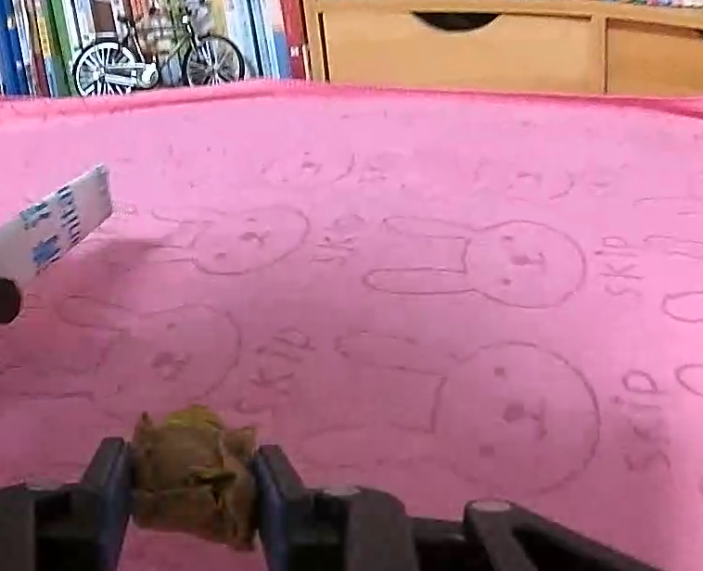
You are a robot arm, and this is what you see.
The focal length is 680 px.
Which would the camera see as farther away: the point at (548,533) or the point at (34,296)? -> The point at (34,296)
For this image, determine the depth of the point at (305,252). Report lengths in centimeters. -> Approx. 34.7 centimetres
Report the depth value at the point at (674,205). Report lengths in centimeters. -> Approx. 37.4 centimetres
